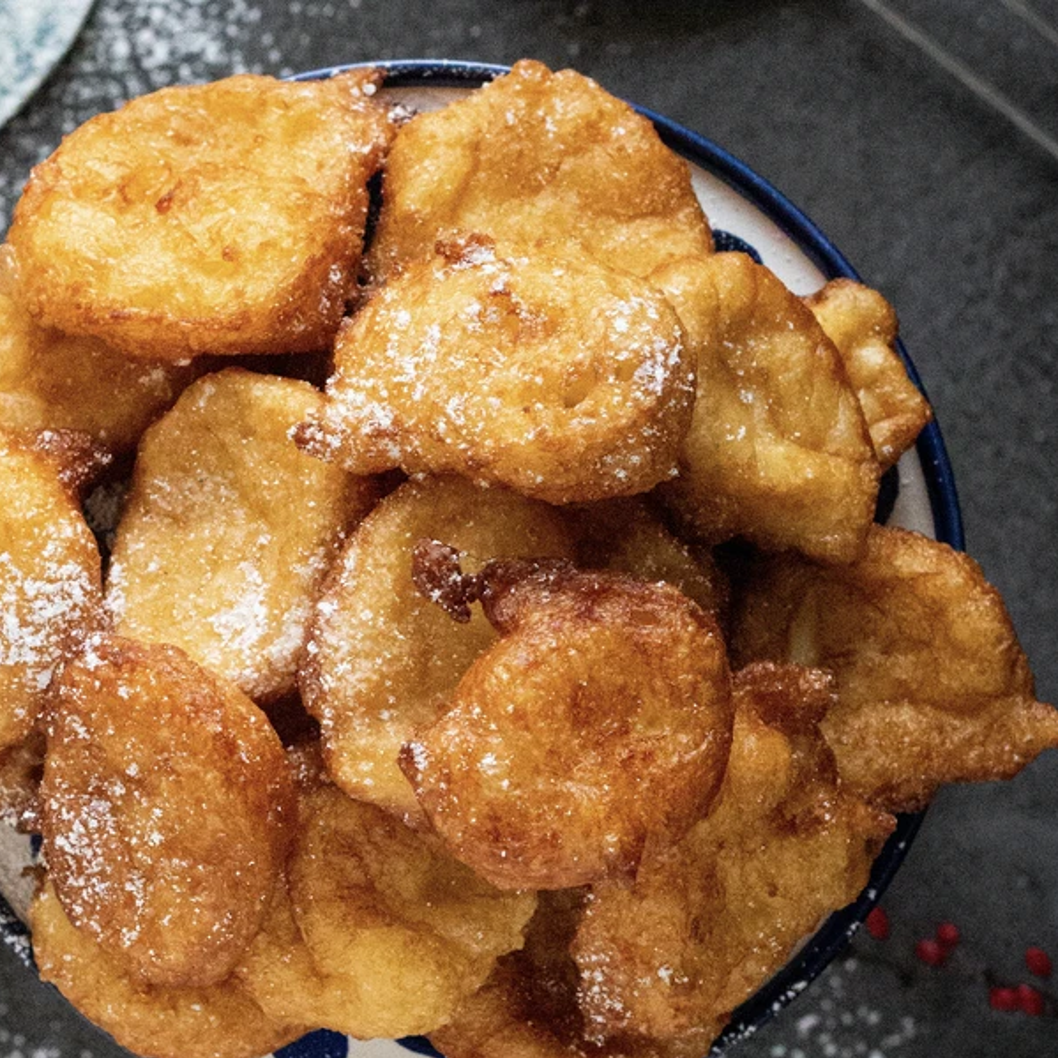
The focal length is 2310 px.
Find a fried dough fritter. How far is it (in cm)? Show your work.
Location: (509, 377)
Endpoints: (336, 373), (693, 384)
Size in the image = √((693 - 336)² + (384 - 373)²) = 357 px
Physical size ≈ 7.3 cm
Distance = focal length · physical size / size in the image = 2310 · 7.3 / 357 = 47.2 cm
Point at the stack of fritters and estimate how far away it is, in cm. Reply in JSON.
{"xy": [426, 592], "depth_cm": 47.5}
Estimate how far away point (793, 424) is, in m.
0.501
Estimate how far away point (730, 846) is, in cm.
50.2
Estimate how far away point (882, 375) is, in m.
0.525
